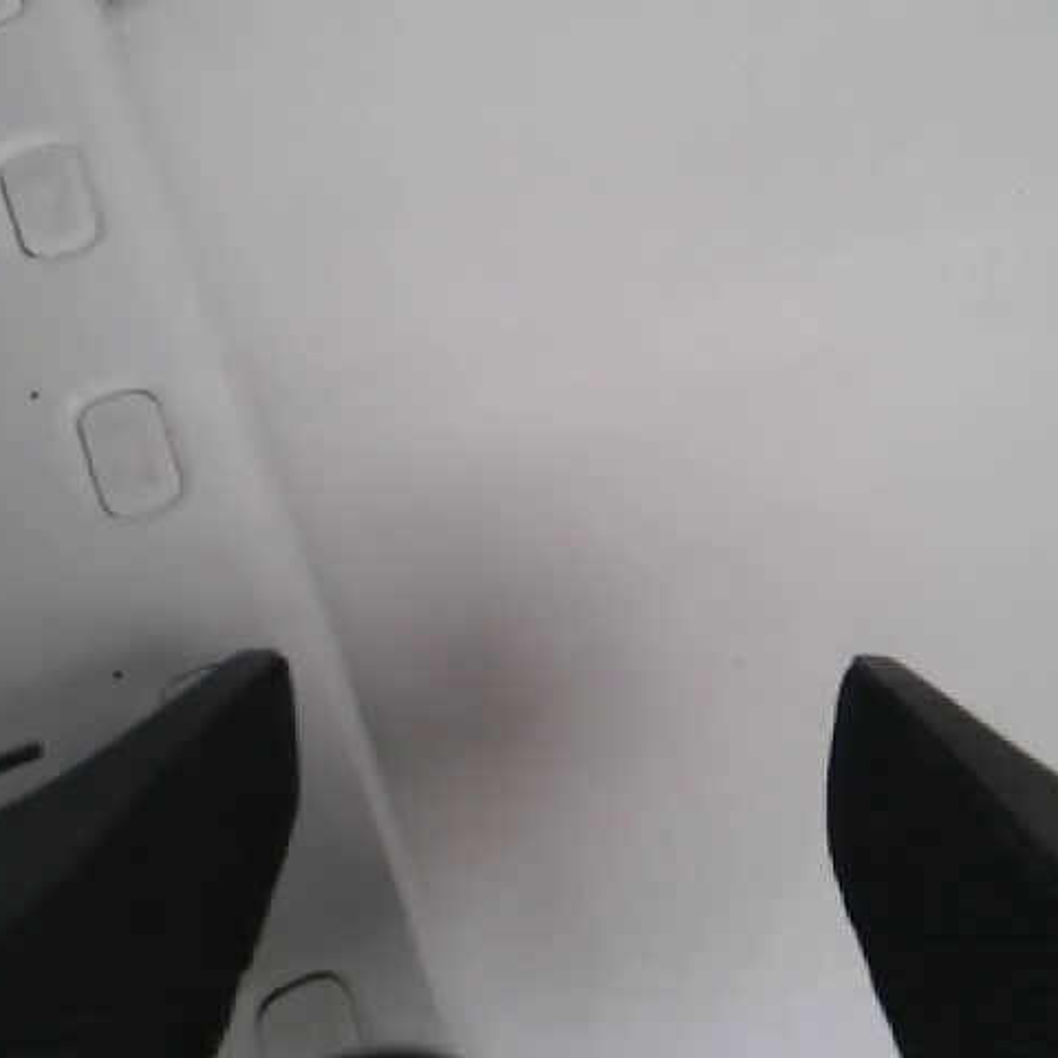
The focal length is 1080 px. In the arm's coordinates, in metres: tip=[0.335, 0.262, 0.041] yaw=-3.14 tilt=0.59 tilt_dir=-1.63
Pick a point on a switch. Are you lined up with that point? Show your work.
Switch: pixel (40, 181)
Where the gripper would land: (537, 771)
Gap right in the picture ≈ -0.077 m
Gap up in the picture ≈ 0.085 m
Picture right, in the arm's axes = (cos(yaw), sin(yaw)) = (cos(-3.14), sin(-3.14)) = (-1.000, -0.002)
Picture up, in the arm's axes = (-sin(yaw), cos(yaw)) = (0.002, -1.000)
Move = gap right × picture right + gap up × picture up = -0.077 × (-1.000, -0.002) + 0.085 × (0.002, -1.000) = (0.077, -0.085) m
Goal = tip + move = (0.335, 0.262) + (0.077, -0.085) = (0.412, 0.177) m
Distance to move = √(0.077² + (-0.085)²) = 0.115 m
Lined up (within 0.02 m)? 0.115 ≥ 0.02, so no
